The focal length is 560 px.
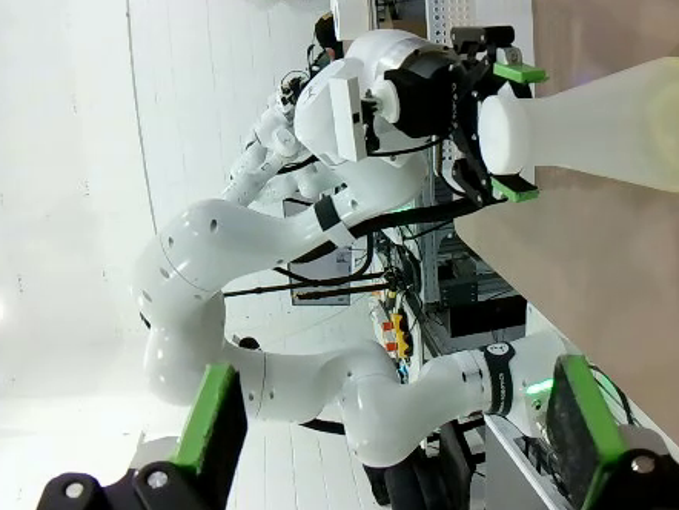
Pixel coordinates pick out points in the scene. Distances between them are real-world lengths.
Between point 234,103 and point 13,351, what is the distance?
2967 millimetres

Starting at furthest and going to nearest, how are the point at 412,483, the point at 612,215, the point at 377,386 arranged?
the point at 412,483 → the point at 377,386 → the point at 612,215

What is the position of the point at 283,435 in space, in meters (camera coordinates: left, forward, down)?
(0.382, 3.578, 1.205)

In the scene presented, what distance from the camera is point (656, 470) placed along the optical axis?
94 millimetres

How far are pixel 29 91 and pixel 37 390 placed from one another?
2394mm

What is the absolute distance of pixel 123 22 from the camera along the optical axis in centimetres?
378.0

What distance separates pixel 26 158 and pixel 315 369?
13.355 ft

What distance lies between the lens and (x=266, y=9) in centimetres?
392.2

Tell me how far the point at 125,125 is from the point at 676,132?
4.245 metres

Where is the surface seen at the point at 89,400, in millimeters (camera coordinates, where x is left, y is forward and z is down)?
(1945, 3942, 1139)

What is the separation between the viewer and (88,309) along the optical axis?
14.397 ft

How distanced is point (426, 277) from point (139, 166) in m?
2.982

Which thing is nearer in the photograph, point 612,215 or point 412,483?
point 612,215

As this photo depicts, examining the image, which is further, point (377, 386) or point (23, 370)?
point (23, 370)

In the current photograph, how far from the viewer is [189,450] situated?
11.1cm

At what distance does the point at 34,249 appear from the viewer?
4.180 meters

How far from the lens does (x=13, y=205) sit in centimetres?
404.4

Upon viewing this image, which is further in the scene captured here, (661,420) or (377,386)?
(377,386)

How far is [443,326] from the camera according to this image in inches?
98.22

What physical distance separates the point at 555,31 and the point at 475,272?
1610 millimetres

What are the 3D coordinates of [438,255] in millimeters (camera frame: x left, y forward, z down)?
(-364, 2025, 4)

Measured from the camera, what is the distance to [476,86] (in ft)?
1.382

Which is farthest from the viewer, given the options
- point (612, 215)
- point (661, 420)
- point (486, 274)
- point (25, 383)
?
point (25, 383)
